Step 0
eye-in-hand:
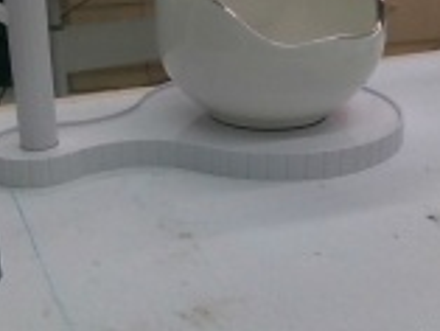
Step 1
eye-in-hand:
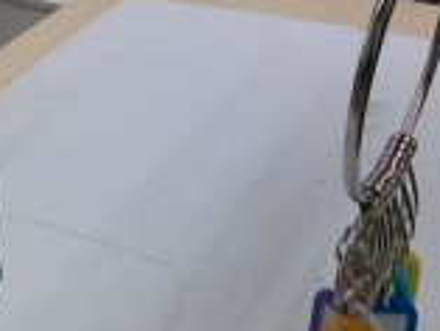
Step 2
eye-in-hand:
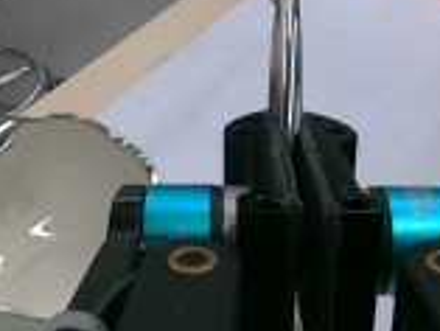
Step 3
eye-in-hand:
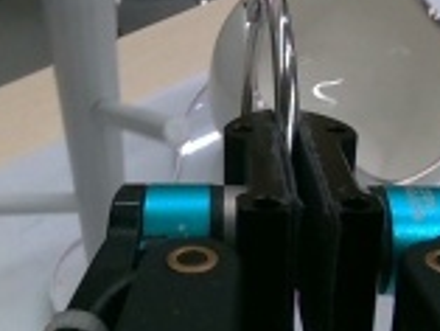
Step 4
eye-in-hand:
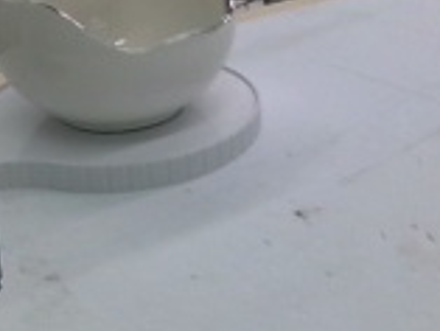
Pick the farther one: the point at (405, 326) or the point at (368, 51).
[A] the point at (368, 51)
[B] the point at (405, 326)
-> A
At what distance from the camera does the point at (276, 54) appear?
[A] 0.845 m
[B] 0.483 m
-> B
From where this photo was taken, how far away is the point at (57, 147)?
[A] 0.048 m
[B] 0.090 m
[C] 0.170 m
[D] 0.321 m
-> D
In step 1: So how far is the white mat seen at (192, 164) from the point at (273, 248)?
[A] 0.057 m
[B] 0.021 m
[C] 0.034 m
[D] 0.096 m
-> D
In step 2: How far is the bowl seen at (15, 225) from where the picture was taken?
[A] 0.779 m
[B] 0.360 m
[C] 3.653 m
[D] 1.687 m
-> B
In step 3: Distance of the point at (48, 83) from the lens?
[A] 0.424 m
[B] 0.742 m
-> A
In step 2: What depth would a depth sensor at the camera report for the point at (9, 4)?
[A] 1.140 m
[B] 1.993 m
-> B
